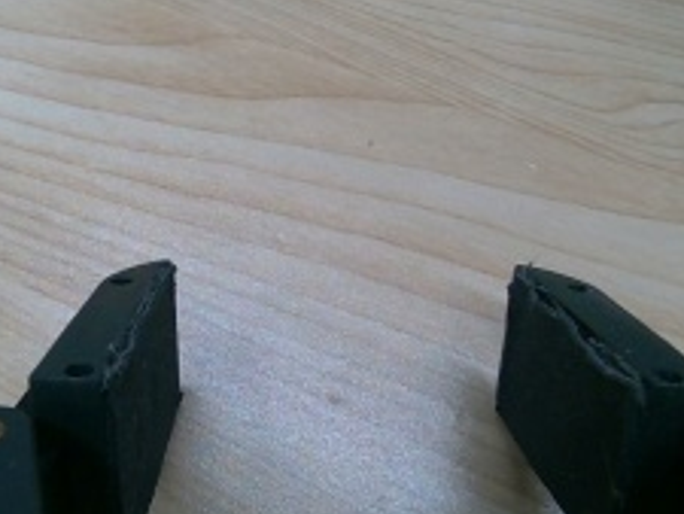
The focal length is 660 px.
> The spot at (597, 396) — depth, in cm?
7.3
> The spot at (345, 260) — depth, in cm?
12.5
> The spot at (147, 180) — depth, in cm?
13.4
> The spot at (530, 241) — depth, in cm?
13.1
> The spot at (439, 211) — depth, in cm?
13.5
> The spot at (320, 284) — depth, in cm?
12.1
